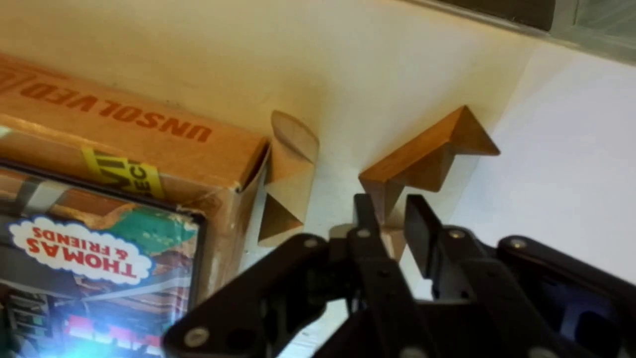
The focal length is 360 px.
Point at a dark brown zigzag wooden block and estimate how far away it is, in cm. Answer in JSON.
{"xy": [423, 153], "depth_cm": 17.2}
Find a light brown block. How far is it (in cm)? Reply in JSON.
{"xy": [293, 174], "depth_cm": 17.0}
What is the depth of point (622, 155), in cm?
17.7
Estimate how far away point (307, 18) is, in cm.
15.6
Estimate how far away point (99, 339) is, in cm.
17.9
